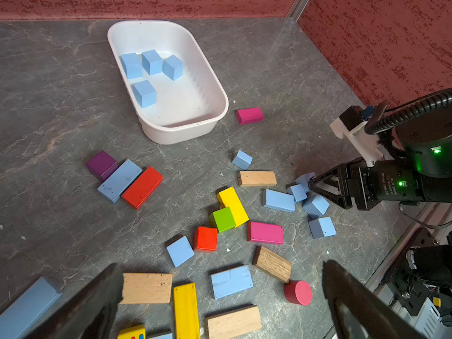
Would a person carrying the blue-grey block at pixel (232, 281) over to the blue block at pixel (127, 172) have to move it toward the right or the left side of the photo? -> left
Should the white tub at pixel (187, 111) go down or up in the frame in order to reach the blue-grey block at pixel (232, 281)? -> down
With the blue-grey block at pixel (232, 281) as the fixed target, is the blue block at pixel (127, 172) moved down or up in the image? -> down
